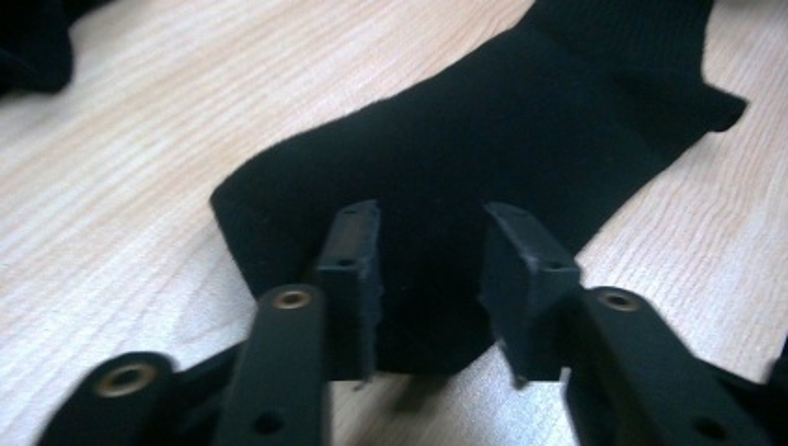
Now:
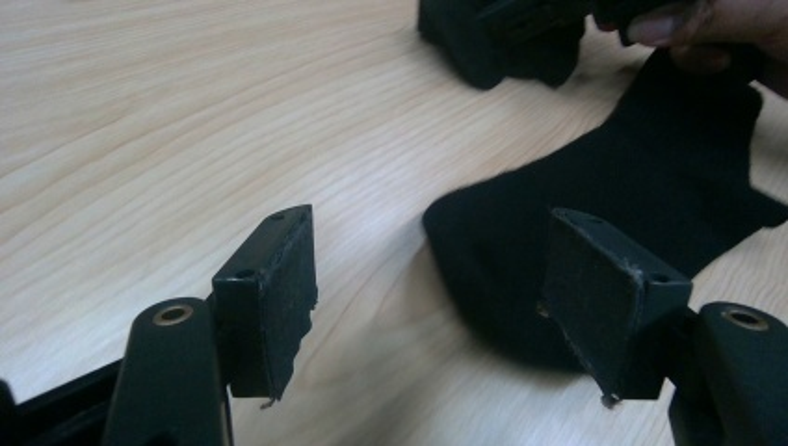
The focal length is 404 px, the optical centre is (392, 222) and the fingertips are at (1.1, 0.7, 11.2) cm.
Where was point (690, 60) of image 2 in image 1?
out of view
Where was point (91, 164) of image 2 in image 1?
out of view
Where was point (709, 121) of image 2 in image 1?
[654, 4]
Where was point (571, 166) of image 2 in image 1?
[466, 85]
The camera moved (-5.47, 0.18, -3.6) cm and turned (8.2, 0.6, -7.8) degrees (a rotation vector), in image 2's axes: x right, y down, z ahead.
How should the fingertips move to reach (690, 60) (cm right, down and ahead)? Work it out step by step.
Same point in image 1: out of view, so can't triangulate
Estimated depth: about 22.1 cm
Right of the camera: about 16.5 cm
Down from the camera: about -9.0 cm
Offset = (right, down, depth) - fingertips = (16.5, -9.0, 22.1) - (1.1, 0.7, 11.2) = (15.4, -9.7, 10.9) cm
Between the fingers? no
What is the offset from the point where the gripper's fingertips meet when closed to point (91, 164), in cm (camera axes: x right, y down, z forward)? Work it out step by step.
Same point in image 1: out of view, so can't triangulate
Estimated depth: about 14.8 cm
Right of the camera = (x - centre x) * depth / focal length = (91 - 392) * 14.8 / 404 = -11.0 cm
Down from the camera = (y - centre y) * depth / focal length = (164 - 222) * 14.8 / 404 = -2.1 cm
Offset = (right, down, depth) - fingertips = (-11.0, -2.1, 14.8) - (1.1, 0.7, 11.2) = (-12.1, -2.8, 3.6) cm
Between the fingers? no
